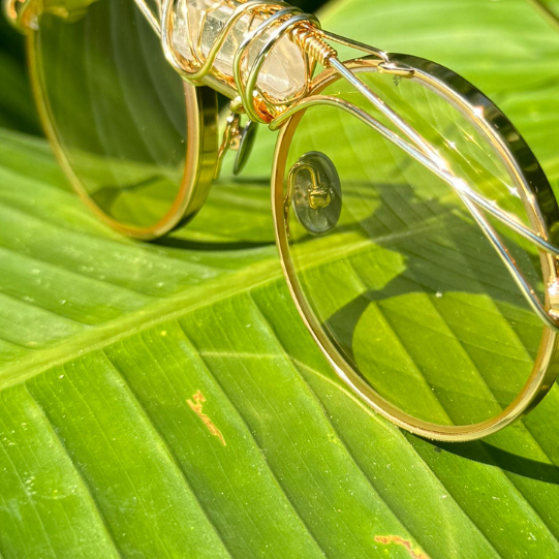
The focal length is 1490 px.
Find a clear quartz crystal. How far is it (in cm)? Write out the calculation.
Position in the image: (208, 29)
Endpoints: (177, 3), (304, 87)
Span in pixels = √((304 - 177)² + (87 - 3)²) = 152 px
Real span ≈ 2.3 cm
Distance from the camera = focal length × real span / span in pixels = 1490 × 2.3 / 152 = 22.5 cm
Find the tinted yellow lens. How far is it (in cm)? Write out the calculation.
Position in the image: (413, 251)
Endpoints: (343, 84), (480, 418)
Span in pixels = √((480 - 343)² + (418 - 84)²) = 361 px
Real span ≈ 5.2 cm
Distance from the camera = focal length × real span / span in pixels = 1490 × 5.2 / 361 = 21.5 cm
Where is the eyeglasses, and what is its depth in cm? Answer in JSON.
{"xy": [345, 177], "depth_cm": 21.8}
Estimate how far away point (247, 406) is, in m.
0.216
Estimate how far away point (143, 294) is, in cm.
23.3
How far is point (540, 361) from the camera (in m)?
0.201
